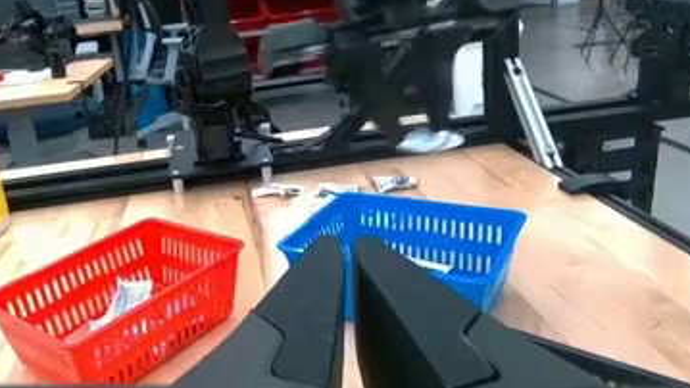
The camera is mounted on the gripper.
> up/down in my cam frame to face the red basket at pixel (43, 306)
A. down
B. up
A.
> How deep is the red basket at pixel (43, 306) relative to the fingertips, in the gripper's pointing direction?
A. 279 millimetres
B. 544 millimetres
C. 143 millimetres
A.
> Should the jaws be shifted right to match up with the red basket at pixel (43, 306)?
A. No
B. Yes
A.
